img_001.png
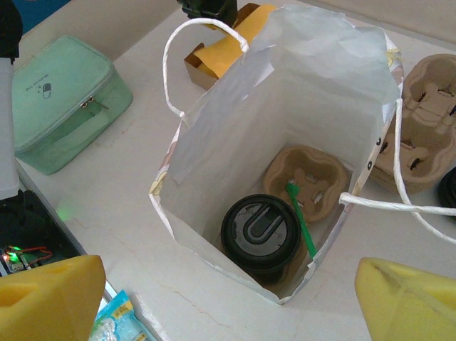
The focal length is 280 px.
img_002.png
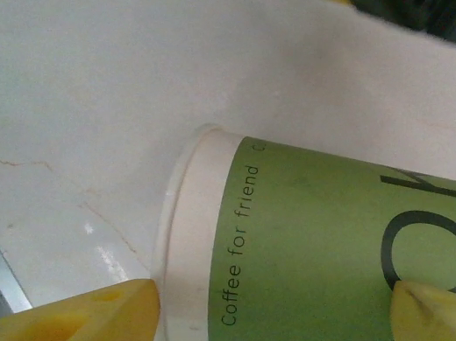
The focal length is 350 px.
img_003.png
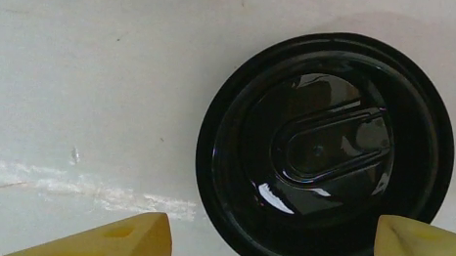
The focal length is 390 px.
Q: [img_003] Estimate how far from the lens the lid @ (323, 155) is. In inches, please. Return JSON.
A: {"result_in": 5.7}
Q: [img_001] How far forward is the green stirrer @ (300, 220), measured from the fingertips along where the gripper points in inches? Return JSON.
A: {"result_in": 7.7}
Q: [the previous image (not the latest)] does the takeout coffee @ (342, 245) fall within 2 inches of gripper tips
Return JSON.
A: {"result": true}
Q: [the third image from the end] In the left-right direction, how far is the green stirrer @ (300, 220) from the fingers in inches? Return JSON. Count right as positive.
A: {"right_in": 3.3}
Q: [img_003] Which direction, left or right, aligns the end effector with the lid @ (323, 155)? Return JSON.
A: {"result": "right"}
